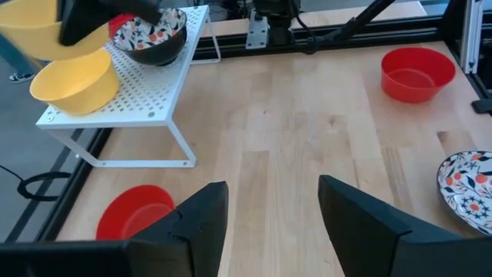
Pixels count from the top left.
The gap from the gripper tips to the held bowl located at <31, 31> is around 30.8 cm.
To line up with the patterned bowl located at <157, 35>, the gripper must shift left.
Along the camera's viewing axis, the patterned bowl located at <157, 35> is 41.2 cm out.
